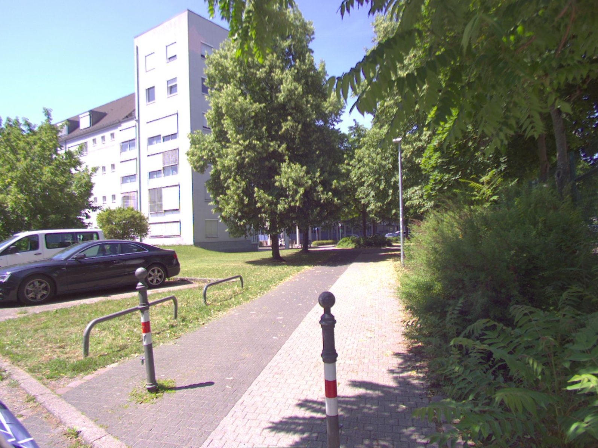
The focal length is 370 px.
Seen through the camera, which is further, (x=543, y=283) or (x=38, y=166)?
(x=38, y=166)

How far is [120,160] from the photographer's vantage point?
3651 centimetres

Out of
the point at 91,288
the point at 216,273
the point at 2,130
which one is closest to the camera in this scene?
the point at 91,288

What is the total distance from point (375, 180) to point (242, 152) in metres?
5.82

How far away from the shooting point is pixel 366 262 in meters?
17.2

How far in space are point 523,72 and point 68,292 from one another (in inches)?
375

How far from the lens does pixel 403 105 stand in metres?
2.29

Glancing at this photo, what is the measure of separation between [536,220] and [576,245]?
0.64 meters

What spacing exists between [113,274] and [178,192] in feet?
78.0

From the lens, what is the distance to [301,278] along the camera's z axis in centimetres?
1182

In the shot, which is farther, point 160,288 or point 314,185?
point 314,185

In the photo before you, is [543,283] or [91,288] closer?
[543,283]

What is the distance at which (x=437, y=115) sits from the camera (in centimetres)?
190

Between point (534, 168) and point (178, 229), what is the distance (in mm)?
26935

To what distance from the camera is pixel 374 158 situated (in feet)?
53.2

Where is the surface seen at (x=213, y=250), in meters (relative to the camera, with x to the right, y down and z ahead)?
(-7.52, 2.25, 32.66)

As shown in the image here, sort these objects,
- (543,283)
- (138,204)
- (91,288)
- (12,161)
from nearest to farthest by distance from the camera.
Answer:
(543,283)
(91,288)
(12,161)
(138,204)

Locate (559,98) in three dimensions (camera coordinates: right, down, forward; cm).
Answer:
(140, -66, 204)

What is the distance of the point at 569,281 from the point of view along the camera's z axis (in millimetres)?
3408

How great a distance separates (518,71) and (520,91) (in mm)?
462

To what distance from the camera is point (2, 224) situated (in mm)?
19893

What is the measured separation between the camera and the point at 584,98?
6.35 ft

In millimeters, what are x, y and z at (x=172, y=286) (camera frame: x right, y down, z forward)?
(-3556, 1713, 10375)
